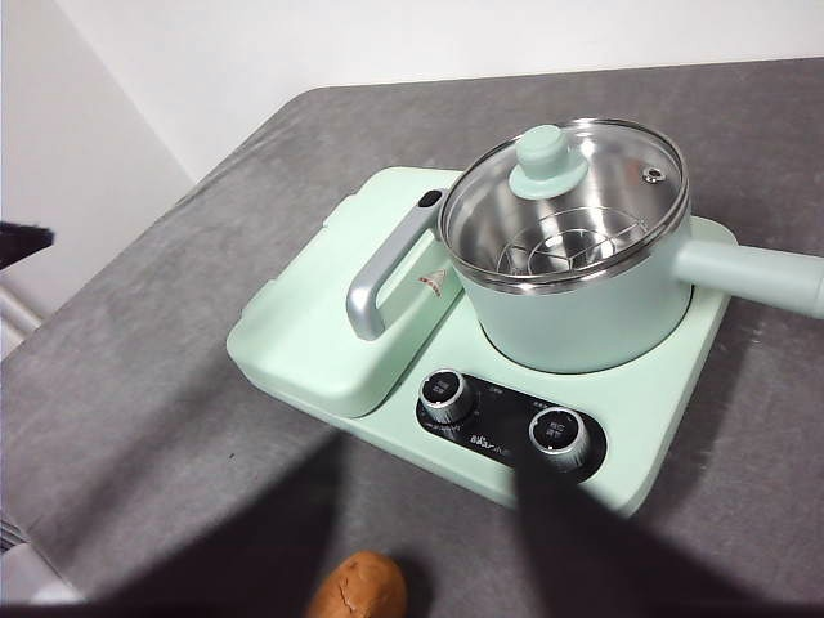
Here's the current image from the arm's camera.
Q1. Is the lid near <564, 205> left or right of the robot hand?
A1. Hmm, right.

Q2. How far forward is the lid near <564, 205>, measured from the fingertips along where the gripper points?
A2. 10.0 inches ahead.

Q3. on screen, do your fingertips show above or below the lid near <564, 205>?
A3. The fingertips appear below the lid near <564, 205> in the picture.

